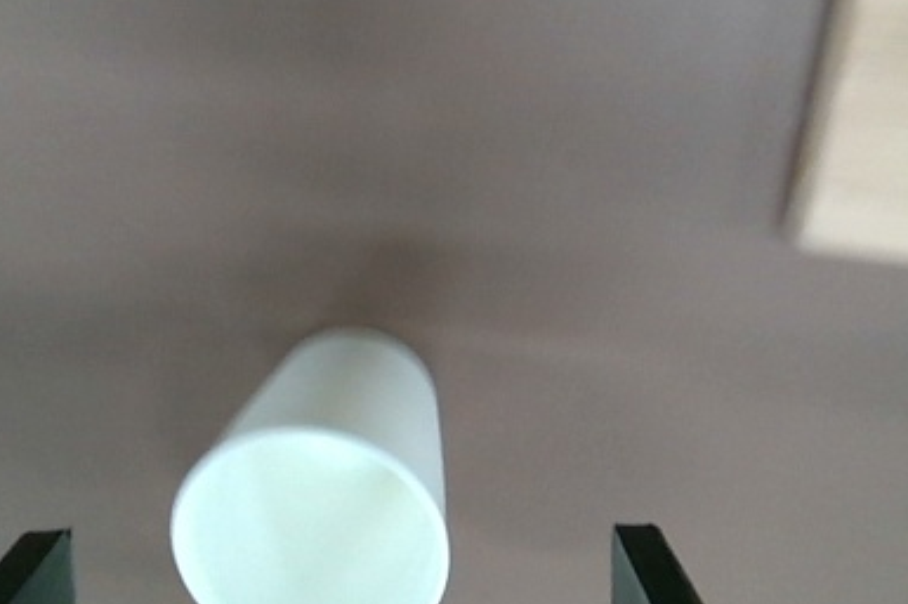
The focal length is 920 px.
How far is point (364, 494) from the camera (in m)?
0.29
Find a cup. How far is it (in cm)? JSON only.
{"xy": [312, 548], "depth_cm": 28.1}
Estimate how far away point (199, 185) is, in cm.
29.8
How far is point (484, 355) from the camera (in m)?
0.30
